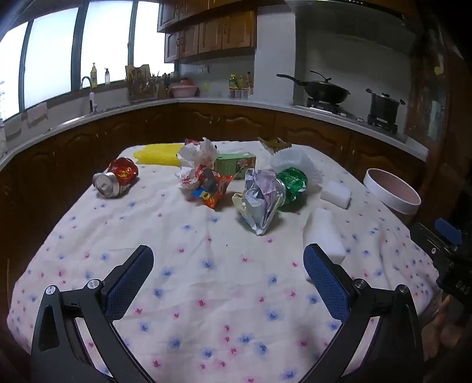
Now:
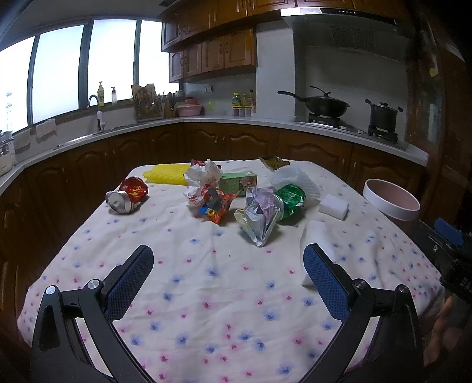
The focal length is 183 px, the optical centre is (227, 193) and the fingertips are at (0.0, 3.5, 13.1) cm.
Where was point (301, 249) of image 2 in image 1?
[304, 240]
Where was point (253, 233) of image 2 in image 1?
[253, 220]
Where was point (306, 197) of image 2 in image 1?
[308, 182]
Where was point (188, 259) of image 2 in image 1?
[180, 248]
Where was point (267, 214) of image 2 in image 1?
[269, 200]
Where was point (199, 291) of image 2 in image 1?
[193, 287]
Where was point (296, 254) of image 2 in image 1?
[299, 245]
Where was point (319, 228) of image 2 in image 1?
[326, 216]
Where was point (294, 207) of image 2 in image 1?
[297, 193]
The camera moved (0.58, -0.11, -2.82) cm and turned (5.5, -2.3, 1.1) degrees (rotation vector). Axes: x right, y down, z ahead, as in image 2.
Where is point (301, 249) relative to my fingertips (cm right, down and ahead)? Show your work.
In image 1: (304, 240)
Lens distortion: small
Corrected for the turn = (304, 240) rotated by (-5.5, 2.3, -1.1) degrees = (316, 259)
Disparity in x = 316 − 301 = 15 px
Pixels from centre = 316 − 227 = 89 px
Depth = (focal length × move right − pixels from centre × move ahead) / disparity = (183 × 0.58 − 89 × (-2.82)) / 15 = (106.14 − (-250.98)) / 15 = 357.12 / 15 = 23.8 cm
Right of the camera ≈ 10.6 cm
Down from the camera ≈ 8.0 cm
From the fingertips = (right, down, depth) − fingertips = (10.6, 8.0, 23.8) − (0.0, 3.5, 13.1) = (10.6, 4.5, 10.7) cm
If I closed now, would that point be between the fingertips? no
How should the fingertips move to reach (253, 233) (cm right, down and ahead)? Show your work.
In image 1: (253, 220)
Lens distortion: small
Corrected for the turn = (253, 220) rotated by (-5.5, 2.3, -1.1) degrees = (262, 238)
Disparity in x = 262 − 253 = 9 px, too small to triangulate
Depth by eye ≈ 25.6 cm
Right of the camera ≈ 3.8 cm
Down from the camera ≈ 5.7 cm
From the fingertips = (right, down, depth) − fingertips = (3.8, 5.7, 25.6) − (0.0, 3.5, 13.1) = (3.8, 2.2, 12.5) cm
If I closed now, would that point be between the fingertips? no
